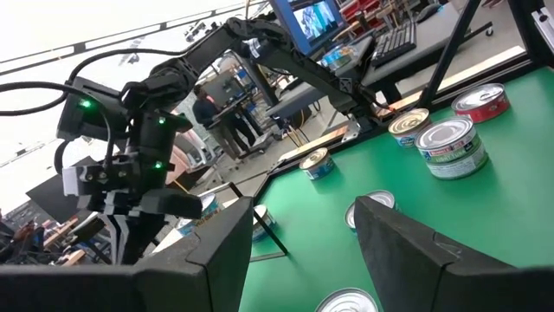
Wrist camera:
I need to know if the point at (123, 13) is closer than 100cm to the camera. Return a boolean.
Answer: false
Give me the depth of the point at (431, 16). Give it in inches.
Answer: 47.6in.
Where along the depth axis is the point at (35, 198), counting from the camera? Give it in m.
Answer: That's 2.730m.
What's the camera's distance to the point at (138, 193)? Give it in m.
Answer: About 0.335m from the camera.
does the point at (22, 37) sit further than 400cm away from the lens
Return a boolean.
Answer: false
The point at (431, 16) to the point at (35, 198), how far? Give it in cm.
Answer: Around 356.3cm.
